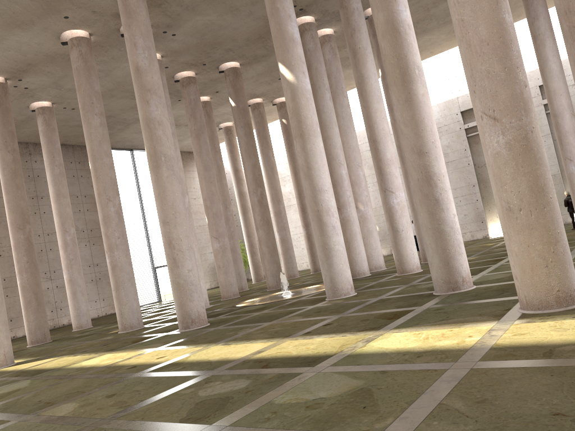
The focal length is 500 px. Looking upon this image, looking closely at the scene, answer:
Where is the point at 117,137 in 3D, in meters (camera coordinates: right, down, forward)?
(-10.41, -4.80, 30.51)

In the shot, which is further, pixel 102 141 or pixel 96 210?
pixel 96 210

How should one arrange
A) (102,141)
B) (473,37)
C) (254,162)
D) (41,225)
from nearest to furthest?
(473,37)
(102,141)
(254,162)
(41,225)

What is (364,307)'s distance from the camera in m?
10.9

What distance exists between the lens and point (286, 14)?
1407 centimetres

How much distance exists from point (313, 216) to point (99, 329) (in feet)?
37.9

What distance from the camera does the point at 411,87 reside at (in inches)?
415

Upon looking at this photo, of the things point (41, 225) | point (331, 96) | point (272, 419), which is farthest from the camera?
point (41, 225)

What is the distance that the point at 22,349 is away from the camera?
59.8ft

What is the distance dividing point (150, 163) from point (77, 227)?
17943 millimetres

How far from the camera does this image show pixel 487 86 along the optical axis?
706 centimetres

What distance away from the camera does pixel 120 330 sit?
16639 millimetres

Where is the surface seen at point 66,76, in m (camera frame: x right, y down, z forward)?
(-9.18, -5.77, 20.69)

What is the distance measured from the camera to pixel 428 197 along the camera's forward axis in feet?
34.2

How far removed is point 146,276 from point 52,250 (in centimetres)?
649

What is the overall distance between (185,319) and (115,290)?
4.50 metres

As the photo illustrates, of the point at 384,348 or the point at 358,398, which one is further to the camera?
the point at 384,348

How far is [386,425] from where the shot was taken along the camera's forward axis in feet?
13.1

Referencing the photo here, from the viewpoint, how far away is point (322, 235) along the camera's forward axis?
13650mm

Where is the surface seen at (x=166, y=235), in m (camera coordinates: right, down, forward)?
(-3.29, 0.56, 13.55)

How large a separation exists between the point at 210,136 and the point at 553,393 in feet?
78.7

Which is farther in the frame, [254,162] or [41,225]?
[41,225]

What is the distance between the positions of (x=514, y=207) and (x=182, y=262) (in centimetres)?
896
